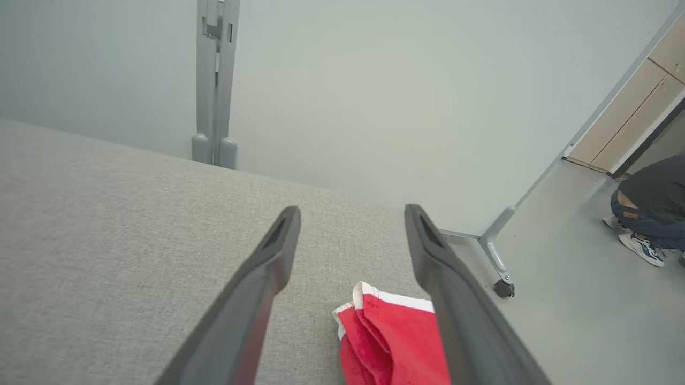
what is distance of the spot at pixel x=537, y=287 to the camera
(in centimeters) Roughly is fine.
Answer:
101 cm.
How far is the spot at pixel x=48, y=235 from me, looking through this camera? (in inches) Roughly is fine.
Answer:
It's about 8 in away.
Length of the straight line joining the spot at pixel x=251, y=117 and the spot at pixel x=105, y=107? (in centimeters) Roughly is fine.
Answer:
I'd say 33 cm.
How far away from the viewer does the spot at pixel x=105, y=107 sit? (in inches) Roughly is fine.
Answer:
23 in.
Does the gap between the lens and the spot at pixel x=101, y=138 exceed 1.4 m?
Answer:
no
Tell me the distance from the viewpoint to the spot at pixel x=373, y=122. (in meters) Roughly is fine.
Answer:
Roughly 0.70 m from the viewpoint.
